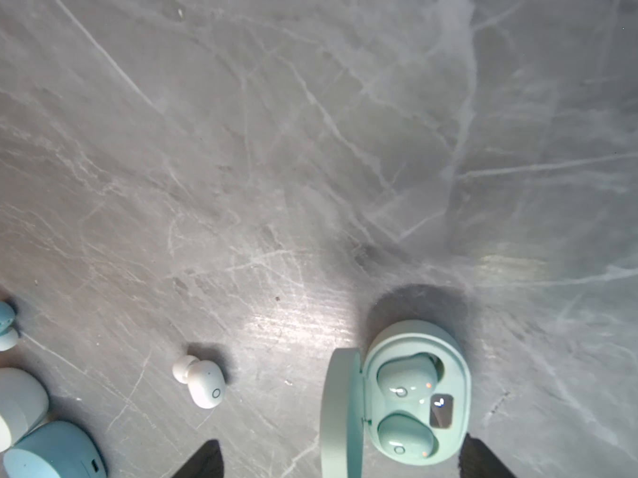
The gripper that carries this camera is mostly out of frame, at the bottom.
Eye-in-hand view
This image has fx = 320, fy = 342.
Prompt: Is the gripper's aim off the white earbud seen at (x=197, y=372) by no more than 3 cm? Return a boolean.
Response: False

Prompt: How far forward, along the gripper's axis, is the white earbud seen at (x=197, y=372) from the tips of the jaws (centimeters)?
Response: 5.0 cm or so.

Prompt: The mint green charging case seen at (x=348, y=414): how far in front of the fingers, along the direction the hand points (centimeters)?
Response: About 0.8 cm, forward only.

